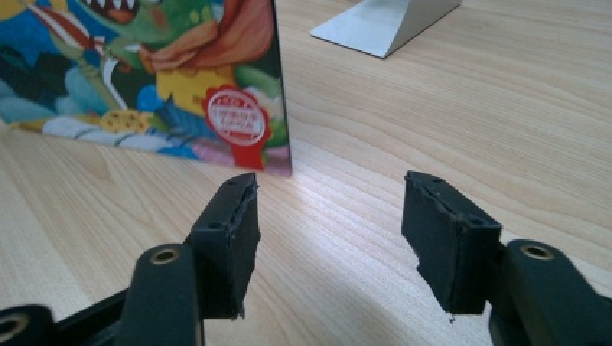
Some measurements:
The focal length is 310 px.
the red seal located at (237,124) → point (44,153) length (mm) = 145
